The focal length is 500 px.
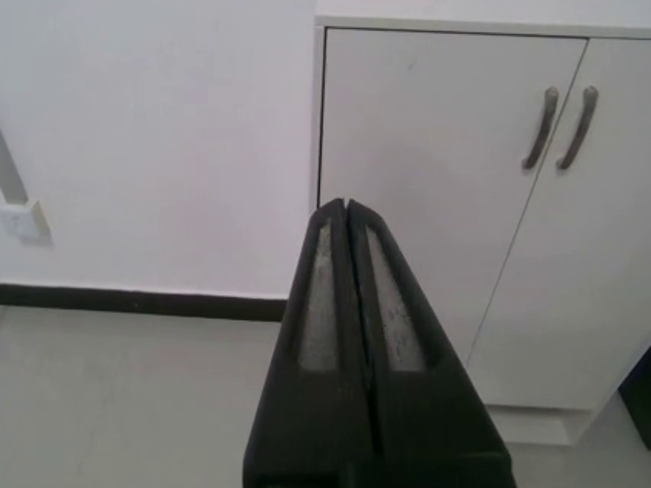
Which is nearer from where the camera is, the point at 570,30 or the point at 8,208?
the point at 570,30

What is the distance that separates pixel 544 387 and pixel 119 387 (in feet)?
2.336

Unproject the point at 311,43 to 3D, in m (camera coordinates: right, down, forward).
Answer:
(-0.019, -0.262, 0.659)

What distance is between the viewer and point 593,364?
702 millimetres

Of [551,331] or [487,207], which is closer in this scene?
[487,207]

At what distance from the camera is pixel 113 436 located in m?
0.838

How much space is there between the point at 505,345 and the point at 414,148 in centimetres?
34.5

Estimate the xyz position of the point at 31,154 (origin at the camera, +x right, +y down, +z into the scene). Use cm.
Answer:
(-46.9, -14.2, 78.2)

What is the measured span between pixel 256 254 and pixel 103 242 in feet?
0.917

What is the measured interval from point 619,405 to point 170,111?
91.6cm

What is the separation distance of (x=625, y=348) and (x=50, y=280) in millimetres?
985

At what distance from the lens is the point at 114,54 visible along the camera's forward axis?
0.677 meters

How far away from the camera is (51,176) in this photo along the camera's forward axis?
0.811 meters

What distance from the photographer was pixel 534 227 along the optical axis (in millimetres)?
549

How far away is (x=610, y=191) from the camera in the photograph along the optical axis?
0.515 m

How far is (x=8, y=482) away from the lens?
30.19 inches

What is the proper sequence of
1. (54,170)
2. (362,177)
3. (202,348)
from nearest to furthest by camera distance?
(362,177) → (54,170) → (202,348)

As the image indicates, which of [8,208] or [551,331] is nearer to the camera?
[551,331]

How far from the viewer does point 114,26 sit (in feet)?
2.146

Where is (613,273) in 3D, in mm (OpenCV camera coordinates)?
(327, 33, 588)

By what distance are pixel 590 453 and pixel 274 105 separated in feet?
2.555

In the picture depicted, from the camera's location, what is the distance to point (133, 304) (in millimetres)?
1000

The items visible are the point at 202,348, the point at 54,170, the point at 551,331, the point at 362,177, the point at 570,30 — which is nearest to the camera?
the point at 570,30
